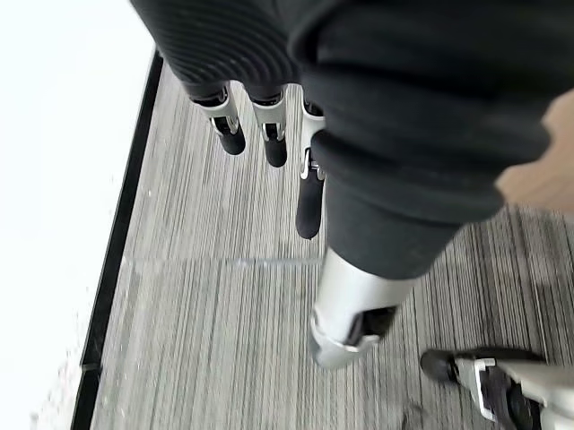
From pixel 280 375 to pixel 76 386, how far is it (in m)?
0.493

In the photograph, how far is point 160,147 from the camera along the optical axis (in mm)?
838

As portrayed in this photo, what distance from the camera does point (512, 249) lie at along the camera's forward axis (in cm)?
49.9

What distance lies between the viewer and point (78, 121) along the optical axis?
680mm

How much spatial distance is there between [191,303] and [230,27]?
26.39 inches

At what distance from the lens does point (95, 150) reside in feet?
2.352

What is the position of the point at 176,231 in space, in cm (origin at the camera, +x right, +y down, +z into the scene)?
(-30.6, 0.3, 72.9)

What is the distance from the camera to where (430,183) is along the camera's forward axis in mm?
52

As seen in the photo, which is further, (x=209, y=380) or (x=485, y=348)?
(x=209, y=380)

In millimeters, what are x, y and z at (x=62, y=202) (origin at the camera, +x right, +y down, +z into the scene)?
(-528, -64, 641)

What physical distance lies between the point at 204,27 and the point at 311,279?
547 mm

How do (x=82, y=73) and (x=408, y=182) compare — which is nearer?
(x=408, y=182)

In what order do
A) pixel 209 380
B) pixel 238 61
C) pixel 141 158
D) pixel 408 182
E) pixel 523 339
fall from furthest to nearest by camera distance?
pixel 141 158, pixel 209 380, pixel 523 339, pixel 238 61, pixel 408 182

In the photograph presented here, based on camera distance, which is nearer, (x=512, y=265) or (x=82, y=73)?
(x=512, y=265)

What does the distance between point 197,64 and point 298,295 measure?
54.0 centimetres

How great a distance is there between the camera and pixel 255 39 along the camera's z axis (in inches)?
2.64

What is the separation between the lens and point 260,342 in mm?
583

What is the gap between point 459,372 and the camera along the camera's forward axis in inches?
17.87

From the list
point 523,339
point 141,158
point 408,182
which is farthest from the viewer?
point 141,158

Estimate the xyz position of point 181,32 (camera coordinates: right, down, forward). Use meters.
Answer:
(-0.027, -0.048, 0.069)

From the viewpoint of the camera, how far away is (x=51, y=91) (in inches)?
24.63

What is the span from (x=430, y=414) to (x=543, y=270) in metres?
0.309

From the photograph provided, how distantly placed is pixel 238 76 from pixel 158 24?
0.083ft
